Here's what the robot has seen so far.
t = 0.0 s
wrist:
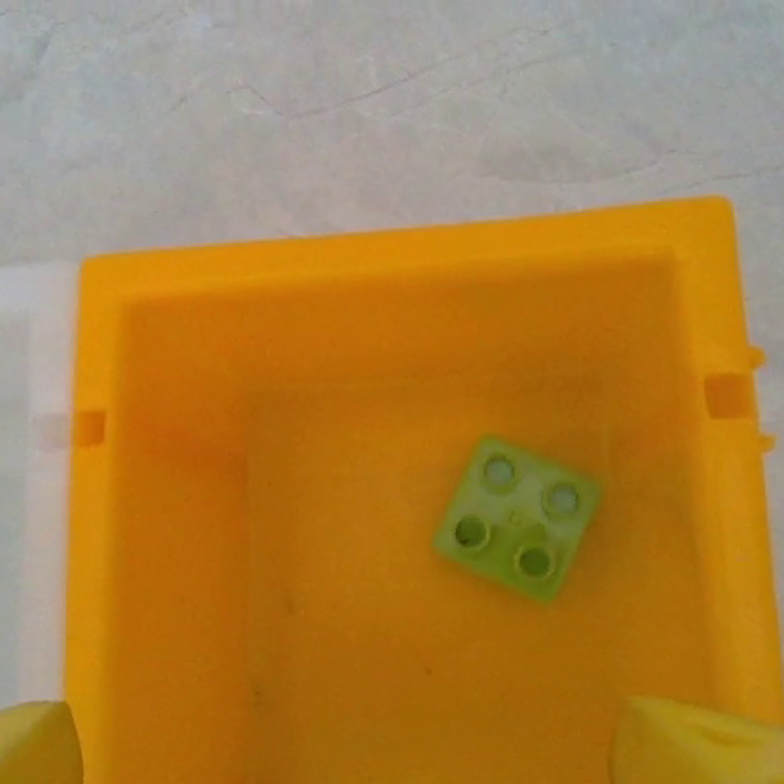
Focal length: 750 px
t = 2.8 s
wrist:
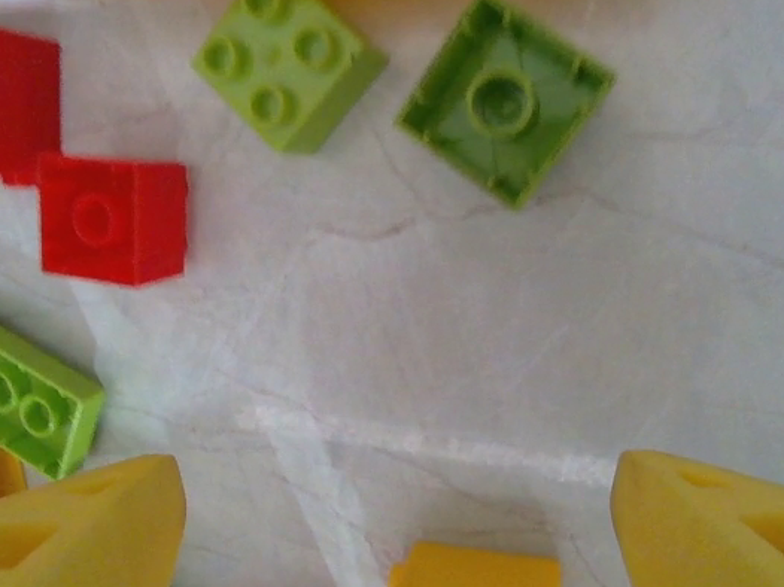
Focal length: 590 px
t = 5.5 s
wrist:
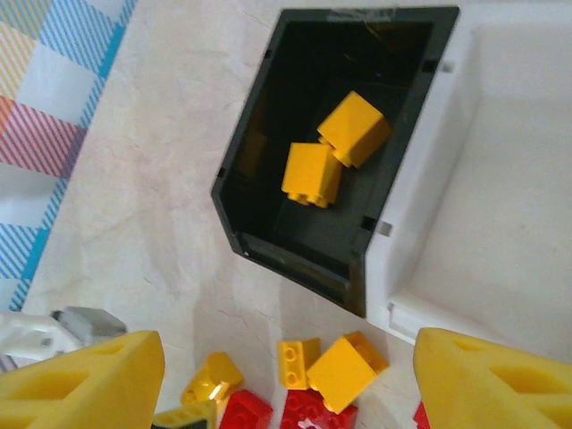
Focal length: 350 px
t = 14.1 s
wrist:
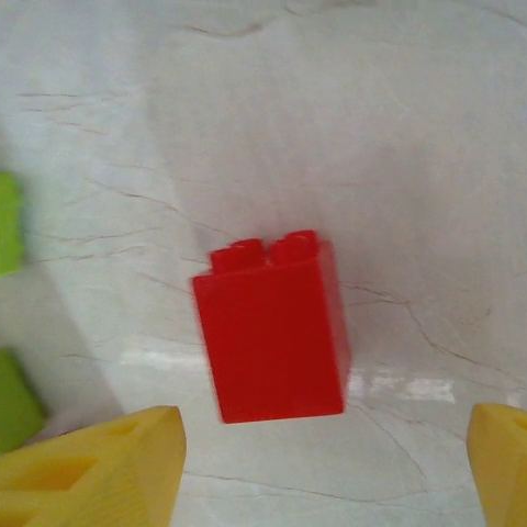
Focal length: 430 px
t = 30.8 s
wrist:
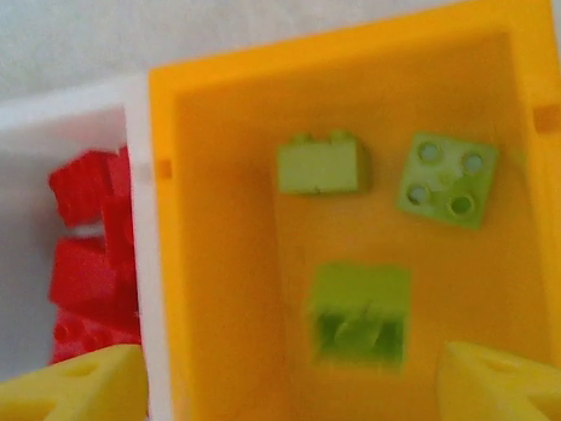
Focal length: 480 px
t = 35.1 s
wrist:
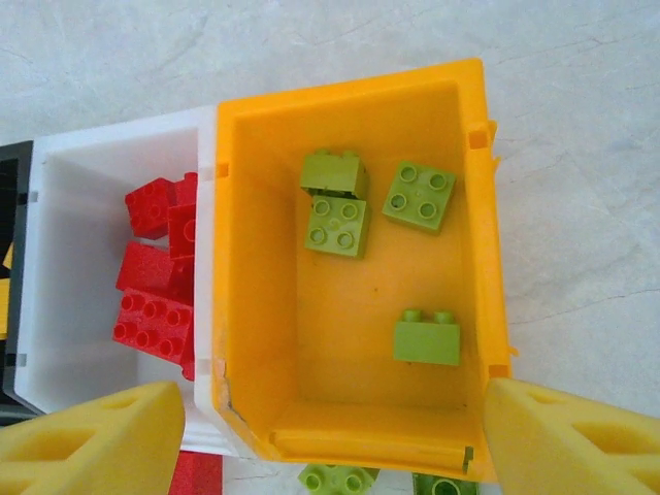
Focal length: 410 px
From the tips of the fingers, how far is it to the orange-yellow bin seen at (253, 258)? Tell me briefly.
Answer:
4.6 inches from the fingertips.
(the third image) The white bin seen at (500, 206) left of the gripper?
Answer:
No
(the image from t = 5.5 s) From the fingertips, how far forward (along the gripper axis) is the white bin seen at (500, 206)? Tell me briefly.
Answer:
Looks like 5.3 inches.
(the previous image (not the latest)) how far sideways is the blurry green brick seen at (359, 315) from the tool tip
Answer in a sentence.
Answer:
It's 1.0 inches to the right.
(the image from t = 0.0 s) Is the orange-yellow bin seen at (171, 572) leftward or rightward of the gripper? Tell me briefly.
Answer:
Left, no doubt.
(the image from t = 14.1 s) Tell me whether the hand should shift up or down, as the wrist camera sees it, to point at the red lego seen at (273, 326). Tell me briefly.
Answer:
Needs to go up.
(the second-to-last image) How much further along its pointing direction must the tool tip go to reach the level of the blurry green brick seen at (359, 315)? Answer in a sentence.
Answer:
It's 2.7 inches.
